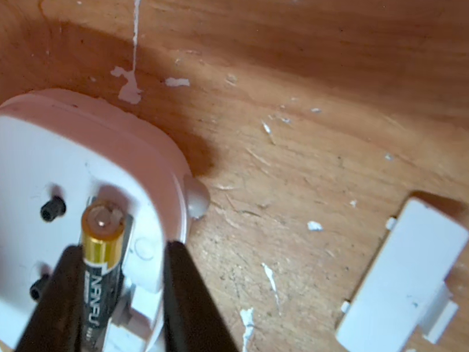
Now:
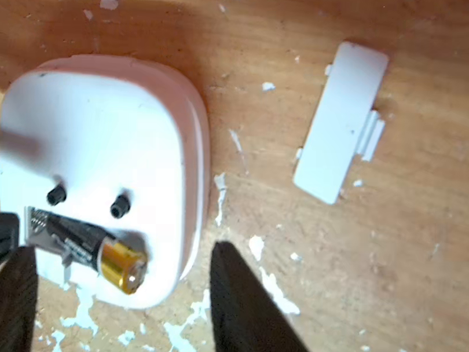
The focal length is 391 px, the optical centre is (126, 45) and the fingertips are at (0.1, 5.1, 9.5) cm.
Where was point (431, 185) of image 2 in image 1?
out of view
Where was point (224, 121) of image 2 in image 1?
[258, 254]
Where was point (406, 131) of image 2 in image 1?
out of view
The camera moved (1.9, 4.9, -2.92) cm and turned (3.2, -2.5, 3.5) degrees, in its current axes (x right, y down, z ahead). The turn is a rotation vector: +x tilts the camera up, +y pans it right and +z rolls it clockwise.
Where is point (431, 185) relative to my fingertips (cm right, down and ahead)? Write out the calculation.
Match in image 1: out of view, so can't triangulate
Depth ~ 14.3 cm
Right of the camera ~ 11.2 cm
Down from the camera ~ 4.8 cm
From the fingertips = (right, down, depth) - fingertips = (11.2, 4.8, 14.3) - (0.1, 5.1, 9.5) = (11.1, -0.3, 4.8) cm
Between the fingers? no
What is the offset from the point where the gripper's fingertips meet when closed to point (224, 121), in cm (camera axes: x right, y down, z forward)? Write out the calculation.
Match in image 1: (258, 254)
Lens distortion: small
With the camera's turn undone = (258, 254) rotated by (-3.2, 2.5, -3.5) degrees = (296, 277)
Shift in y = 277 - 121 = 156 px
Pixels from centre = 277 - 45 = 232 px
Depth = (focal length * move down - pixels from centre * move ahead) / shift = (391 * 4.9 - 232 * (-2.92)) / 156 = (1915.9 - (-677.44)) / 156 = 2593.34 / 156 = 16.6 cm
Right of the camera ~ 4.2 cm
Down from the camera ~ 3.0 cm
From the fingertips = (right, down, depth) - fingertips = (4.2, 3.0, 16.6) - (0.1, 5.1, 9.5) = (4.1, -2.1, 7.1) cm
Between the fingers? no
